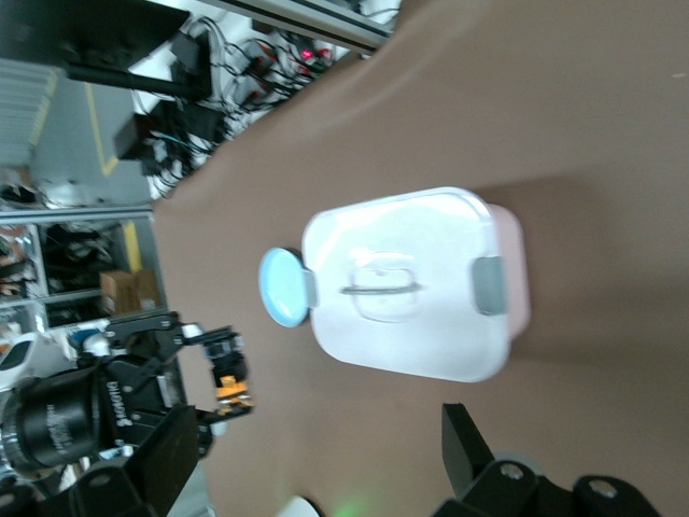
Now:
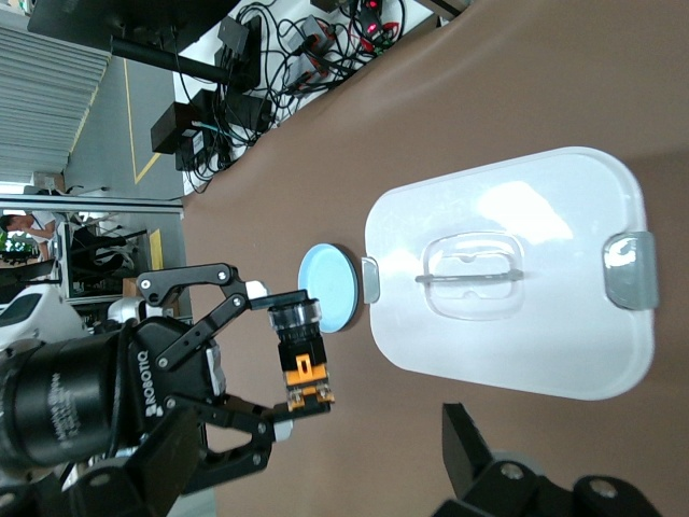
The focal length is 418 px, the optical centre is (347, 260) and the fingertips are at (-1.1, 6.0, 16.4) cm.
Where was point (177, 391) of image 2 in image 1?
[140, 407]
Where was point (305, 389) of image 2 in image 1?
[230, 399]
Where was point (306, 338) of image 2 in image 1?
[230, 363]
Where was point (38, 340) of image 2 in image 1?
[34, 377]
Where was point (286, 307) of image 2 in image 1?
[216, 342]
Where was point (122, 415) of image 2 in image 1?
[101, 427]
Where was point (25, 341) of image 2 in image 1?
[24, 380]
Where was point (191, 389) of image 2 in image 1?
[150, 405]
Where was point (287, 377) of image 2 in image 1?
[218, 392]
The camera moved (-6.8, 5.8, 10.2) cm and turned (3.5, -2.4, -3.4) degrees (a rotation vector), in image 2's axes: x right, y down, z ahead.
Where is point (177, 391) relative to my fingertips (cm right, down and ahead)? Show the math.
Match in image 1: (140, 407)
Lens distortion: small
Corrected for the turn = (140, 407) rotated by (-3.5, 2.4, 3.4) degrees = (148, 421)
Parallax in y = 421 - 391 = 30 px
Pixels from centre = 421 - 260 = 161 px
Depth = (focal length * move down - pixels from centre * move ahead) / parallax = (418 * 5.8 - 161 * 10.2) / 30 = (2424.4 - 1642.2) / 30 = 782.2 / 30 = 26.1 cm
Right of the camera = (x - centre x) * depth / focal length = (177 - 347) * 26.1 / 418 = -10.6 cm
Down from the camera = (y - centre y) * depth / focal length = (391 - 260) * 26.1 / 418 = 8.2 cm
From the fingertips = (right, down, depth) - fingertips = (-10.6, 8.2, 26.1) - (-1.1, 6.0, 16.4) = (-9.5, 2.2, 9.7) cm
Between the fingers? no
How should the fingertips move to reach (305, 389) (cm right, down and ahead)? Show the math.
Match in image 1: (230, 399)
Lens distortion: small
Corrected for the turn = (230, 399) rotated by (-3.5, 2.4, 3.4) degrees = (237, 419)
Parallax in x = 237 - 305 = -68 px
Pixels from centre = 237 - 347 = -110 px
Depth = (focal length * move right - pixels from centre * move ahead) / parallax = (418 * (-6.8) - (-110) * 10.2) / (-68) = (-2842.4 - (-1122)) / (-68) = -1720.4 / (-68) = 25.3 cm
Right of the camera = (x - centre x) * depth / focal length = (305 - 347) * 25.3 / 418 = -2.5 cm
Down from the camera = (y - centre y) * depth / focal length = (389 - 260) * 25.3 / 418 = 7.8 cm
From the fingertips = (right, down, depth) - fingertips = (-2.5, 7.8, 25.3) - (-1.1, 6.0, 16.4) = (-1.4, 1.8, 8.9) cm
Between the fingers? no
